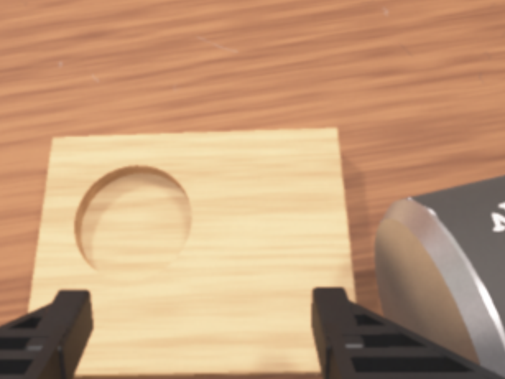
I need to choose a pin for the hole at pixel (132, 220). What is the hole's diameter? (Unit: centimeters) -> 3.9 cm
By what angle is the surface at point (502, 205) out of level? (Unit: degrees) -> 41 deg
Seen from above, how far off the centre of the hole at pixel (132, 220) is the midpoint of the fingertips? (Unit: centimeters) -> 4.1 cm
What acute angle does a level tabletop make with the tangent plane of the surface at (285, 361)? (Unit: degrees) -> 0 deg
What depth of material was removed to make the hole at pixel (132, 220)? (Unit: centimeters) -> 0.8 cm
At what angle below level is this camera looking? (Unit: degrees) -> 70 deg
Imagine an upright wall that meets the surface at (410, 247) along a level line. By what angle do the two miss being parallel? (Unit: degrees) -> 0 deg
